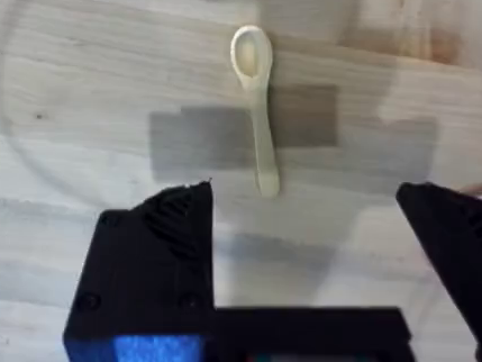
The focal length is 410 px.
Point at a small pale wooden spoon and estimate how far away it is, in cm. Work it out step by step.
Position in the image: (253, 103)
Opposite edges: (248, 24), (264, 196)
Size in pixels = sqrt((264 - 248)^2 + (196 - 24)^2) = 173 px
Physical size: about 11.1 cm
Depth = focal length * physical size / size in pixels = 410 * 11.1 / 173 = 26.3 cm
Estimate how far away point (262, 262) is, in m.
0.302
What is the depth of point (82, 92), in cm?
25.6
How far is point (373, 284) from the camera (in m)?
0.308
